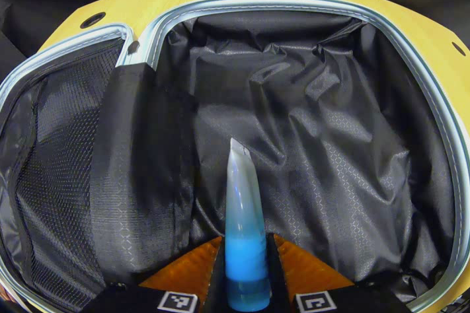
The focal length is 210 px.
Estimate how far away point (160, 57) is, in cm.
13.0
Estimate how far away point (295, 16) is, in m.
0.154
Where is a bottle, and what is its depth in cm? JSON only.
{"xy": [248, 284], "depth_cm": 9.9}
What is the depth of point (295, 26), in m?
0.165
